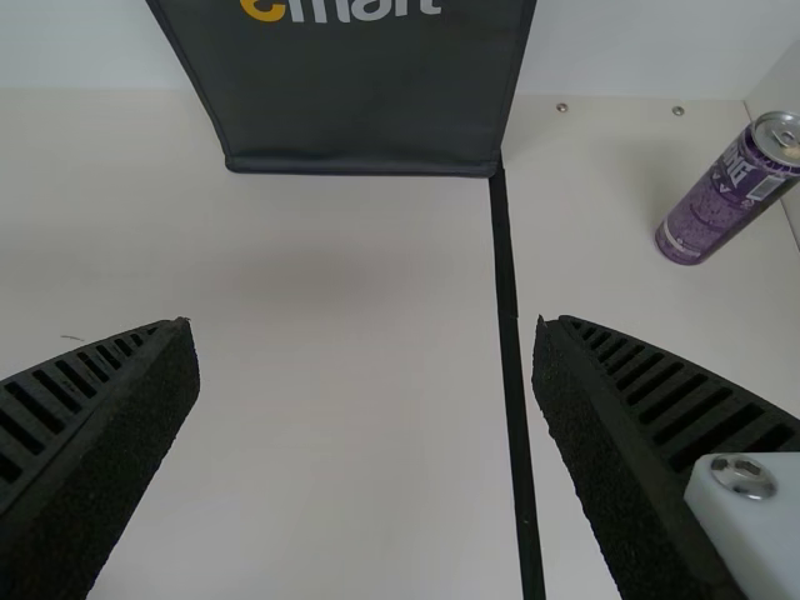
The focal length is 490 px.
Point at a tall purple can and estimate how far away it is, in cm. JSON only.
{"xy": [719, 208], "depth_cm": 41.6}
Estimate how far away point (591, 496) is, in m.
0.084
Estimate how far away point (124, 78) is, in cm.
58.3
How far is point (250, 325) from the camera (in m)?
0.466
